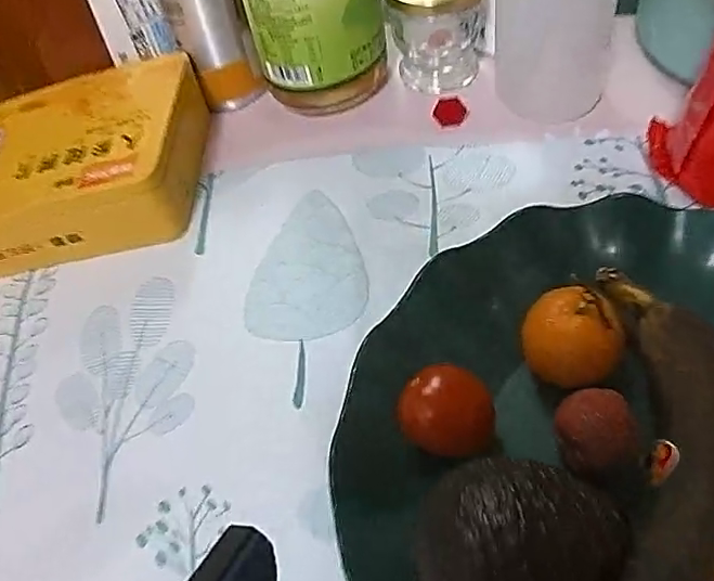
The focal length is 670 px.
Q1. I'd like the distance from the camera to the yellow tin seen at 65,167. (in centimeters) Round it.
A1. About 32 centimeters.

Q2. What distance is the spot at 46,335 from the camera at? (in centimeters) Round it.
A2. About 32 centimeters.

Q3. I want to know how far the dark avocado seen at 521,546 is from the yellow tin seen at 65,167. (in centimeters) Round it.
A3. About 28 centimeters.

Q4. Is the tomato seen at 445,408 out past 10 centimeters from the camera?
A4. Yep.

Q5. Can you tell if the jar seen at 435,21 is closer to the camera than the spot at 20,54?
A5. Yep.

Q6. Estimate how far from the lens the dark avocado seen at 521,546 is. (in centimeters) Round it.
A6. About 17 centimeters.

